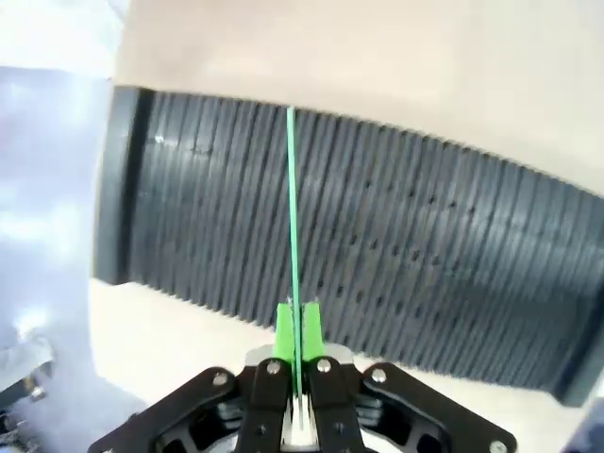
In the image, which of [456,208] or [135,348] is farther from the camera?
[135,348]

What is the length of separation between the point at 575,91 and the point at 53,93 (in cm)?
190.3

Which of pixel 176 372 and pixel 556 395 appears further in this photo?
pixel 176 372

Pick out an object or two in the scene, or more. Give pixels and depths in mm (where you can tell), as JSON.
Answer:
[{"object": "PCB", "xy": [293, 209]}, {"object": "rack", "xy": [396, 256], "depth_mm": 246}]

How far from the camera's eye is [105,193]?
0.859 ft

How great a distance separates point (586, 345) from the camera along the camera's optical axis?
0.678ft

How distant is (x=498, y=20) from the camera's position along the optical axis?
0.212 m

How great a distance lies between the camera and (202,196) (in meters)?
0.272

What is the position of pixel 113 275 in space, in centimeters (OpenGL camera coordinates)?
(-16.9, -3.9, -27.4)

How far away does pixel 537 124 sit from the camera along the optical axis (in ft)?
0.733

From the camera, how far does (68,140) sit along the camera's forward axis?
4.250 feet

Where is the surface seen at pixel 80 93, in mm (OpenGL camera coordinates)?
(-1003, 626, -1235)

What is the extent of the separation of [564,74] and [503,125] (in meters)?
0.086

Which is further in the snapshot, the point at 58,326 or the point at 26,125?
the point at 58,326

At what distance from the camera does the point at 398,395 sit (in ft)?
0.292

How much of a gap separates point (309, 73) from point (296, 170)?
84mm

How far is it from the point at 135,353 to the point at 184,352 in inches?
2.91

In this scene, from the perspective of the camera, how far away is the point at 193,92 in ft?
0.917
